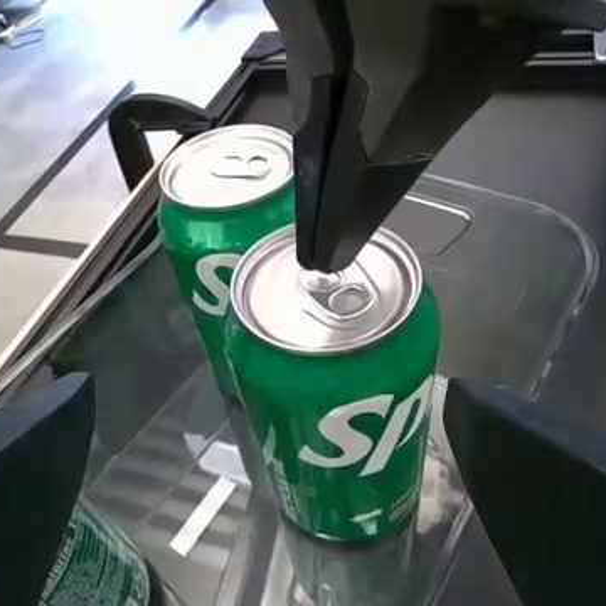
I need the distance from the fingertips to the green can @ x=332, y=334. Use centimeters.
About 3.9 cm straight-line.
